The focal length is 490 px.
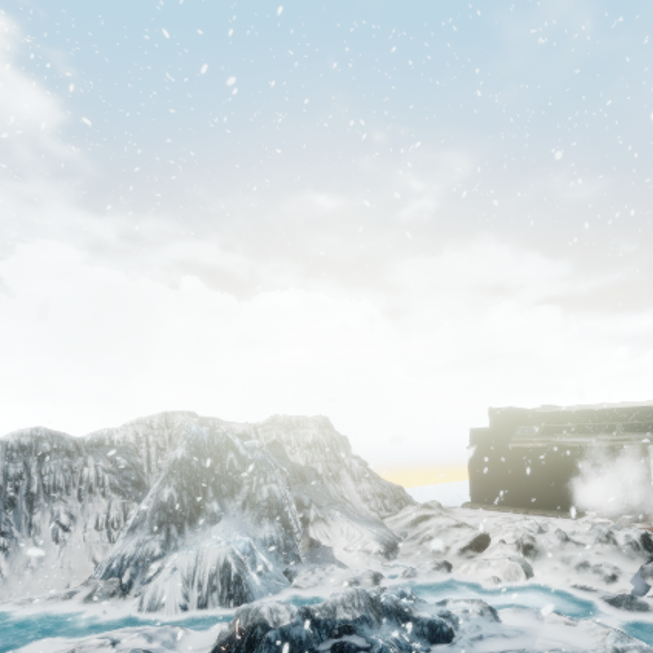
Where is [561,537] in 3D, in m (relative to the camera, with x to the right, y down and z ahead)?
(7.83, 7.13, 15.42)

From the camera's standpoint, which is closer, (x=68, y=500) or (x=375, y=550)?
(x=375, y=550)

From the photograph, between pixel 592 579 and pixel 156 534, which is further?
pixel 156 534

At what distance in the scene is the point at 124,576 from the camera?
50.1 feet

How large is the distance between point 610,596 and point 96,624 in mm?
13401

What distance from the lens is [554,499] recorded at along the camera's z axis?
2016 centimetres

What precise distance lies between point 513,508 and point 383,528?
20.0ft

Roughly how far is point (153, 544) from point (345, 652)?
32.5 ft

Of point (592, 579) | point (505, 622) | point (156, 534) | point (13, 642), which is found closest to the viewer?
point (505, 622)

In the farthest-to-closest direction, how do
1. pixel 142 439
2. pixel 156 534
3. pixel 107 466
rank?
pixel 142 439 → pixel 107 466 → pixel 156 534

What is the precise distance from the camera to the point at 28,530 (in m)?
17.8

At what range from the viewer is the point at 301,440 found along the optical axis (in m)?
24.8

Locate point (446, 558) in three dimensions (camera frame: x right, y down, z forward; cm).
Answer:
(421, 810, 1633)

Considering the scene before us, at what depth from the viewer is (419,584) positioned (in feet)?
48.3

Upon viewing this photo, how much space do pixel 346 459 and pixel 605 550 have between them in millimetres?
12632

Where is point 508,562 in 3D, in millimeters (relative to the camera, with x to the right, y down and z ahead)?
(5698, 7436, 14534)

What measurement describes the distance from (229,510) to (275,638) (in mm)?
10096

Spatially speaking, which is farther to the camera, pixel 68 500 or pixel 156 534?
pixel 68 500

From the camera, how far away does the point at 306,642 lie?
30.0 ft

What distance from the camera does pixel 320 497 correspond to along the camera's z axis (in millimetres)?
21806

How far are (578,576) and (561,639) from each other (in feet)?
14.6

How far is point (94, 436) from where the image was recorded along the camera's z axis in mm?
23018

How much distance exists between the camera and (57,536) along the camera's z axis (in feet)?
58.9
